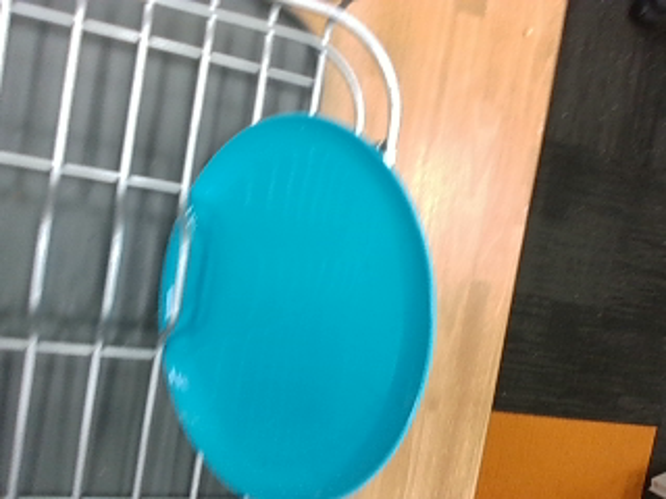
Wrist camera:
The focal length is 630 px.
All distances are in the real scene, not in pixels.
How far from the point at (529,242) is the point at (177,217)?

113.4 centimeters.

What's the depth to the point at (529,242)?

135.7 centimeters.

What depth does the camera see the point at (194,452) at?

36.2 centimeters.

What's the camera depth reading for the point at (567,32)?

132.9 centimeters.

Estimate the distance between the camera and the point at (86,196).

33.3 centimeters.

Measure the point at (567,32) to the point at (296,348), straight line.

125.1 centimeters.

